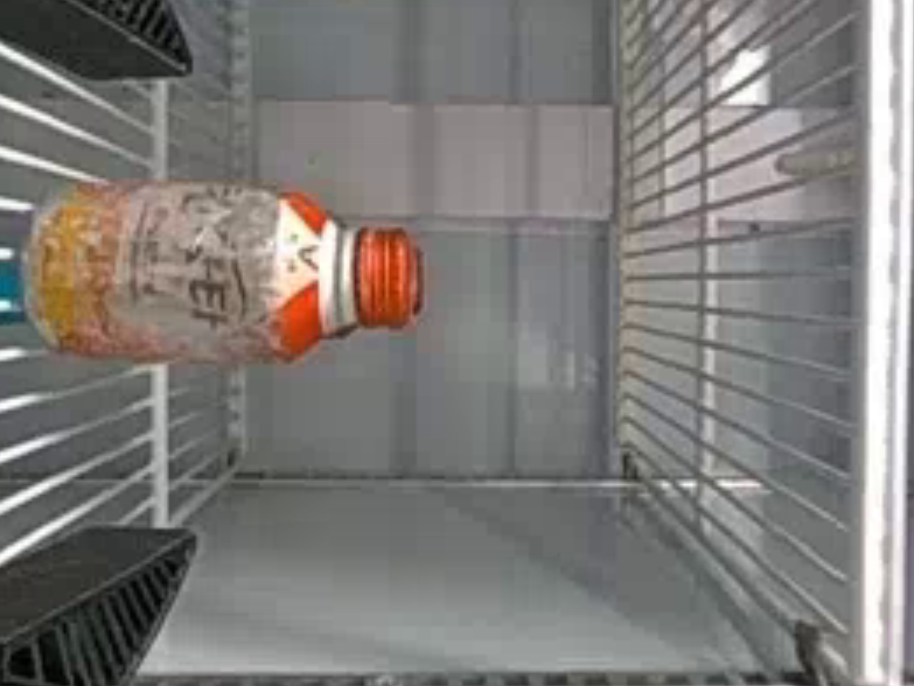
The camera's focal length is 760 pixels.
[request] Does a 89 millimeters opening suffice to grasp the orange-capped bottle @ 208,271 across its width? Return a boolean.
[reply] true
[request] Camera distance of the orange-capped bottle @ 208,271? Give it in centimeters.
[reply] It's roughly 25.5 centimeters from the lens.
